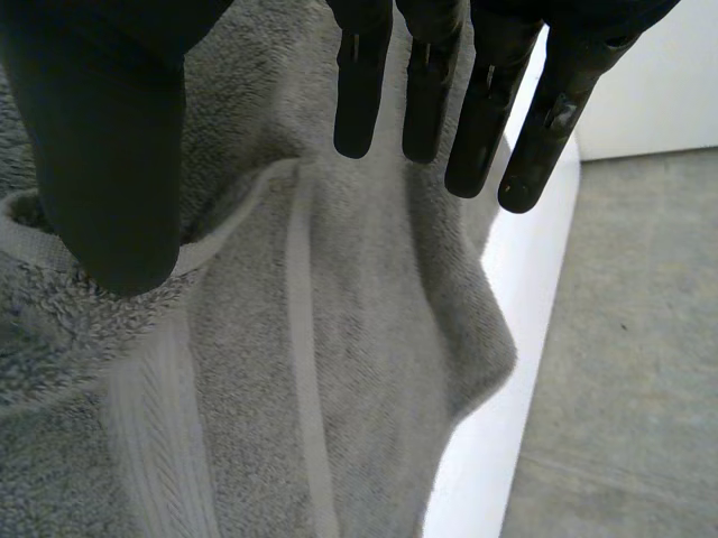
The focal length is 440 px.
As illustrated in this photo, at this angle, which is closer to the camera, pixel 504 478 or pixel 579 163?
pixel 504 478

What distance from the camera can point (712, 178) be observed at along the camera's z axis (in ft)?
2.279

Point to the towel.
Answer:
[338,371]

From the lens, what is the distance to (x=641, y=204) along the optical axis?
28.67 inches

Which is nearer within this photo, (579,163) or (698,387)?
(698,387)

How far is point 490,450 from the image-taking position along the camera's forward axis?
1.648ft

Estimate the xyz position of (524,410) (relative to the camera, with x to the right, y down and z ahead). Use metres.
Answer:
(0.227, 0.195, 0.589)

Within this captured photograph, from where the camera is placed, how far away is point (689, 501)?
1.520ft

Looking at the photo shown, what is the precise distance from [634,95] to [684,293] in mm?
326

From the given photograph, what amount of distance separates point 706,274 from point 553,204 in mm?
221

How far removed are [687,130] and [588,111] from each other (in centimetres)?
15.4

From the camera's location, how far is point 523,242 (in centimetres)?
57.9

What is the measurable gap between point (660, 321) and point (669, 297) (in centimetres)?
4.1

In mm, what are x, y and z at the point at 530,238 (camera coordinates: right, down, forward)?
(239, -37, 604)

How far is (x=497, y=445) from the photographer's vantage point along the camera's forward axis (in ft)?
1.695

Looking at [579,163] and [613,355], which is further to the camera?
[579,163]

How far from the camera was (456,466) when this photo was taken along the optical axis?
1.432ft

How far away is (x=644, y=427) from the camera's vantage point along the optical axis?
0.524 meters
